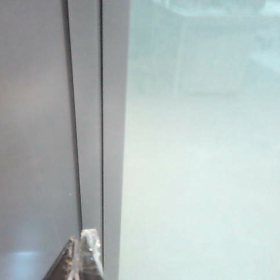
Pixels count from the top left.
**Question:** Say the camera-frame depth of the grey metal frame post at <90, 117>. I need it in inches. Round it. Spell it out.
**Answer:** Eleven inches.

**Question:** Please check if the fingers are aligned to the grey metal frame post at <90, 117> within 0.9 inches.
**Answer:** No.

